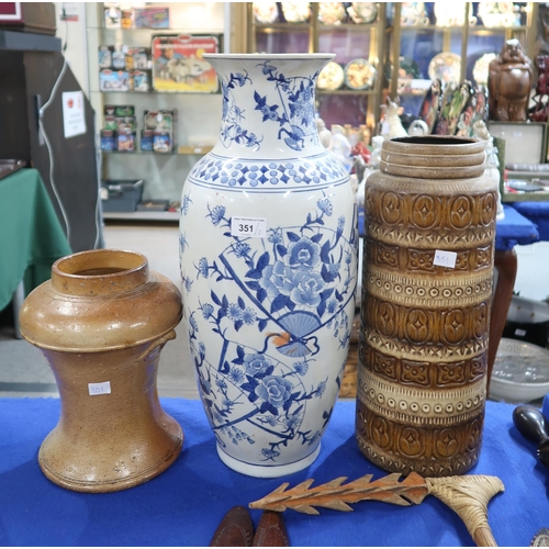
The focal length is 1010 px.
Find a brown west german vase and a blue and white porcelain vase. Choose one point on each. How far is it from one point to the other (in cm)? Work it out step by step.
Brown west german vase: at (425, 307), depth ~ 140.2 cm
Blue and white porcelain vase: at (269, 265), depth ~ 135.7 cm
Offset across the image ~ 22.5 cm
Depth offset = 140.2 - 135.7 = 4.5 cm
Total distance = sqrt(offset across the image**2 + depth offset**2) = sqrt(22.5**2 + 4.5**2) = 22.9 cm
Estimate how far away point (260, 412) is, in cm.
142.2
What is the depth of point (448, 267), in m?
1.391
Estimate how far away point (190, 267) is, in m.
1.401
